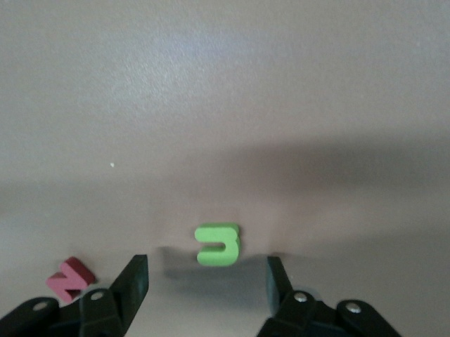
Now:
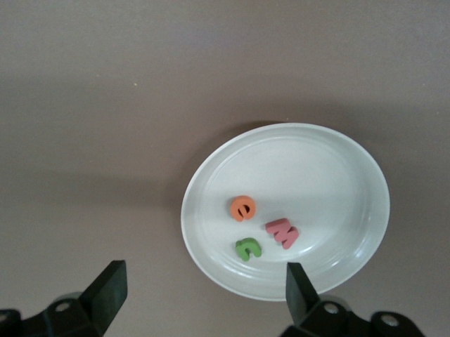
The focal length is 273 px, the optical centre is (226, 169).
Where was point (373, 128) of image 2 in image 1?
out of view
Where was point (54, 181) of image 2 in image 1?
[331, 116]
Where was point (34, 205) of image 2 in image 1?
[284, 181]
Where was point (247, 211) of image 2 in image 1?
out of view
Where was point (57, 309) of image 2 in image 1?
on the gripper
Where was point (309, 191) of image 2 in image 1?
out of view
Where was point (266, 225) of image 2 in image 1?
out of view
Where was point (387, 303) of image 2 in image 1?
out of view
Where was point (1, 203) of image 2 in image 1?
[221, 190]
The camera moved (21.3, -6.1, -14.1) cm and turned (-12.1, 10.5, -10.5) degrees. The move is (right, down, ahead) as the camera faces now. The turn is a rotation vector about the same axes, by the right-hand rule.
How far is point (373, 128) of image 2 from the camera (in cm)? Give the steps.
Same point in image 1: out of view, so can't triangulate
Estimated depth ≈ 25.0 cm
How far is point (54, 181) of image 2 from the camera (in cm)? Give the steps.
Same point in image 1: (331, 116)
Lens distortion: small
Without the rotation = (331, 116) rotated by (12.1, -10.5, 10.5) degrees = (294, 74)
Parallax in x = 294 − 54 = 240 px
Pixels from centre = 294 − 226 = 68 px
Depth = (focal length × move right − pixels from centre × move ahead) / parallax = (273 × 21.3 − 68 × (-14.1)) / 240 = (5814.9 − (-958.8)) / 240 = 6773.7 / 240 = 28.2 cm
